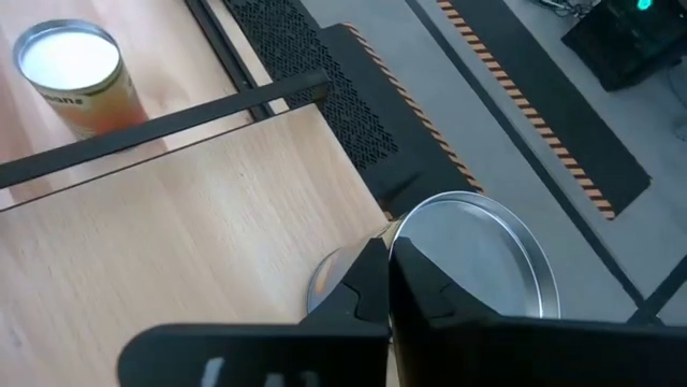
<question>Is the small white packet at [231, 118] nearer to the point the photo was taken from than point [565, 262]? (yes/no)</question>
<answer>not visible</answer>
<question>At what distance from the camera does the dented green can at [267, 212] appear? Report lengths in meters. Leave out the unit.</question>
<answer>not in view</answer>
